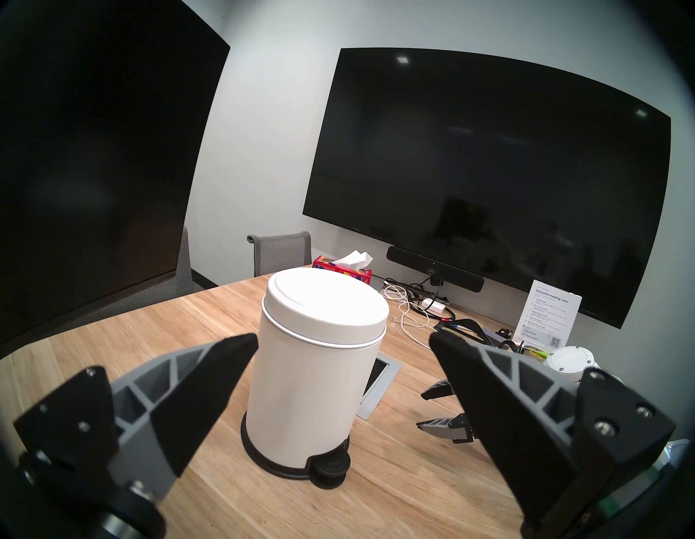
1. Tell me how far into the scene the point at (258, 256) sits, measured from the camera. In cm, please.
107.5cm
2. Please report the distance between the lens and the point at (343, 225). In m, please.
1.426m
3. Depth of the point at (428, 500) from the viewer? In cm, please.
35.1cm
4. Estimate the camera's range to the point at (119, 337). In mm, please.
497mm
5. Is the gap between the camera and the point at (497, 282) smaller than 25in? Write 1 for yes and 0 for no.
0
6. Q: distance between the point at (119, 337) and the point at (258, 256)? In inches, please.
24.6in
